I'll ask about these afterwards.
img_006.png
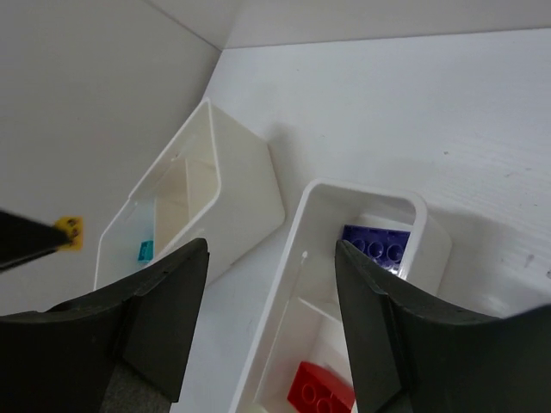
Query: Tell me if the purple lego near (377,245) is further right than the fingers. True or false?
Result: True
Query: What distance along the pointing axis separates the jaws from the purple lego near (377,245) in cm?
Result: Counting only the direction the gripper points, the purple lego near (377,245) is ahead of the jaw tips by 5.6 cm.
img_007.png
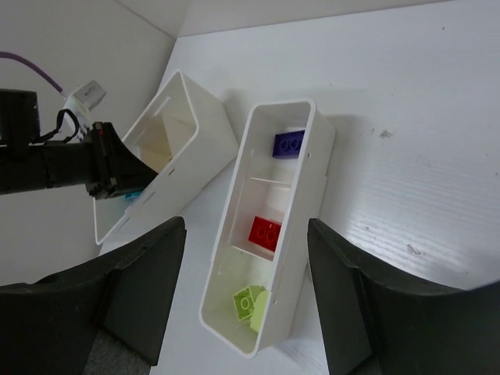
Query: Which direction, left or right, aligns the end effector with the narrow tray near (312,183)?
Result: The lateral correction needed for the narrow tray near (312,183) is to the right.
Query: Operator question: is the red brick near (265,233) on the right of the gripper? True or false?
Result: True
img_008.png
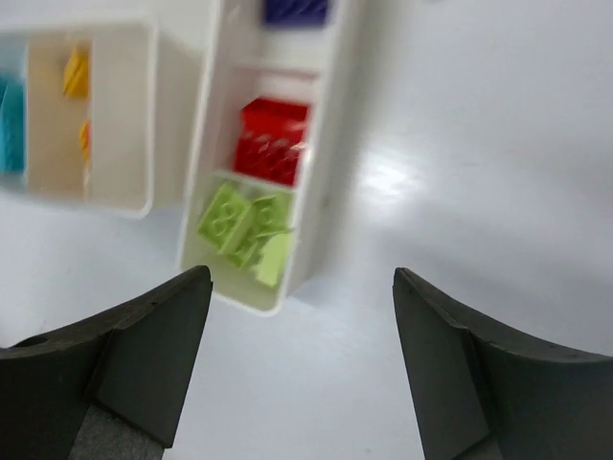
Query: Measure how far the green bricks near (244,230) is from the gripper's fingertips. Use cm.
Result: The separation between the fingertips and the green bricks near (244,230) measures 17.8 cm.
